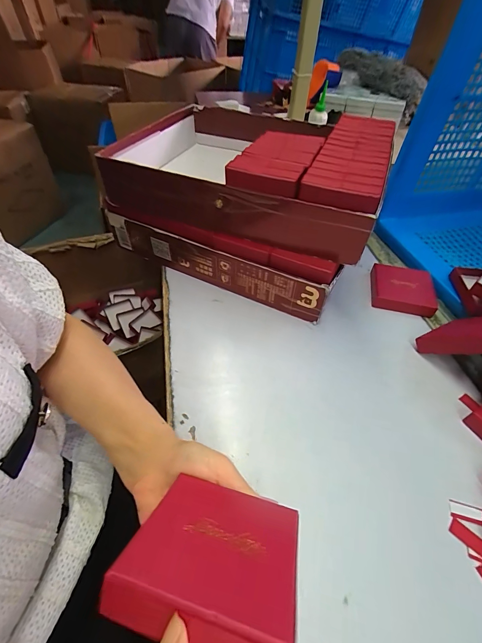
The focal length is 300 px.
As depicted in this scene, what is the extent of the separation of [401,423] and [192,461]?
10.16 inches

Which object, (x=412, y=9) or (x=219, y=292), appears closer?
(x=219, y=292)

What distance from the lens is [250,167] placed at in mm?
365

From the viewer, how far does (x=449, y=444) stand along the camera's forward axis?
342mm

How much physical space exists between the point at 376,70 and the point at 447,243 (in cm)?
84.3

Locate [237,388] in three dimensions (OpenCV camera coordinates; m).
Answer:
(-0.005, 0.085, 0.383)

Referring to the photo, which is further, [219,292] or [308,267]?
[219,292]

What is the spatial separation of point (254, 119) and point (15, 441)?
627mm

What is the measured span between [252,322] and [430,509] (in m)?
0.301

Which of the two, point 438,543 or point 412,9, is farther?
point 412,9

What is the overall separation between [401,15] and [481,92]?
1.166 metres

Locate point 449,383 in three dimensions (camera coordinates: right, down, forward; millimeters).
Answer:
(273, 81, 397)

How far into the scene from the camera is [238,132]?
0.602 meters

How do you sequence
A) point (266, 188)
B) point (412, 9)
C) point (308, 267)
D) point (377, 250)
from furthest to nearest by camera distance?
point (412, 9)
point (377, 250)
point (308, 267)
point (266, 188)

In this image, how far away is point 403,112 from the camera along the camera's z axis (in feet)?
3.288

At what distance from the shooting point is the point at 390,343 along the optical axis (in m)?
0.429

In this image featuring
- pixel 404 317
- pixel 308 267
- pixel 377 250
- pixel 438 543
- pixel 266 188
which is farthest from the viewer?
pixel 377 250

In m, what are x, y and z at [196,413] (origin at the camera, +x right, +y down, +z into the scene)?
(-0.053, 0.109, 0.358)

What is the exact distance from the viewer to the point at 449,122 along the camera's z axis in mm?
508

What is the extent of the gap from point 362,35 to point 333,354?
158.2cm

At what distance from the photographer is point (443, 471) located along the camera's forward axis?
1.056 feet

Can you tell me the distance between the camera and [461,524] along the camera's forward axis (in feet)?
0.957

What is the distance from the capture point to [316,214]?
0.366 metres
